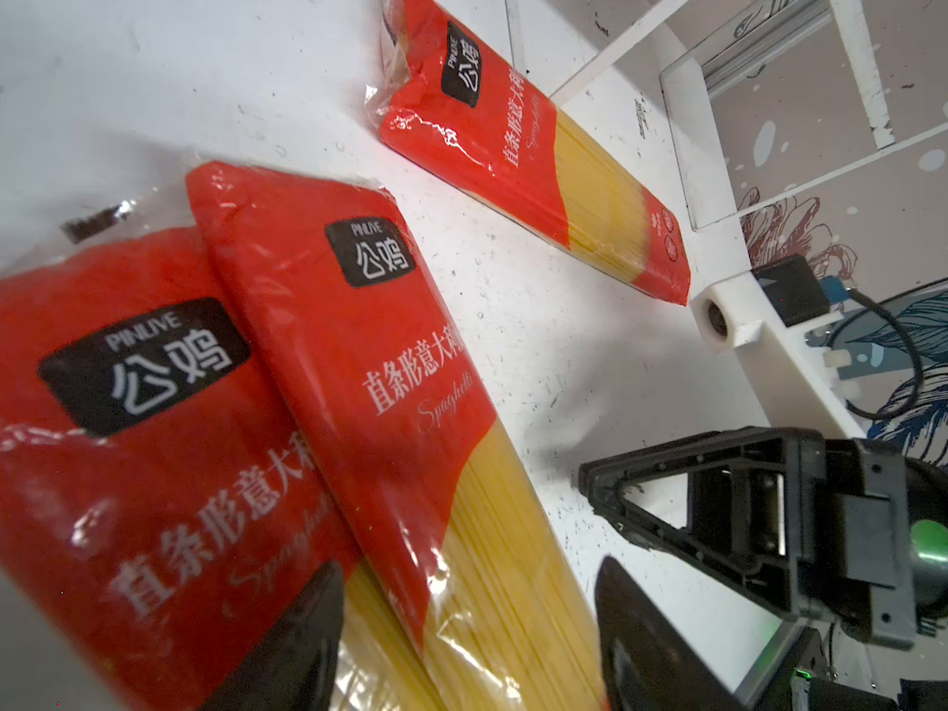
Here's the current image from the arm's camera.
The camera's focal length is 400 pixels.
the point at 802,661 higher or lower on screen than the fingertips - lower
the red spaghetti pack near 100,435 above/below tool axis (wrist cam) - up 3.3 centimeters
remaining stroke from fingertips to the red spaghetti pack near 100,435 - 0.8 centimeters
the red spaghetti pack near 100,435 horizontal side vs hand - left
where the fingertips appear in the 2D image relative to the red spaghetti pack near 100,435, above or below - below
